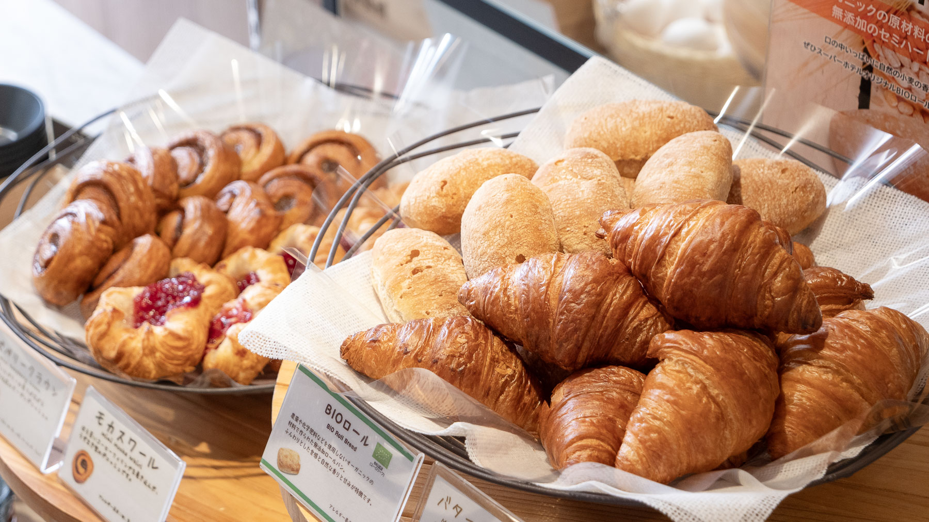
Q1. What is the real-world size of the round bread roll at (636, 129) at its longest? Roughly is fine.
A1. about 88 mm

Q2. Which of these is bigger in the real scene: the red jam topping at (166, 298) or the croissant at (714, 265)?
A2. the croissant

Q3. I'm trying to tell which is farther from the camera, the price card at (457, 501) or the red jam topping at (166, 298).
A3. the red jam topping

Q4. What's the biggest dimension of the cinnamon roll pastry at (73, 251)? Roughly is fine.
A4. about 81 mm

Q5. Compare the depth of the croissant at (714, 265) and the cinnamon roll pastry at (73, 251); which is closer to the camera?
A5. the croissant

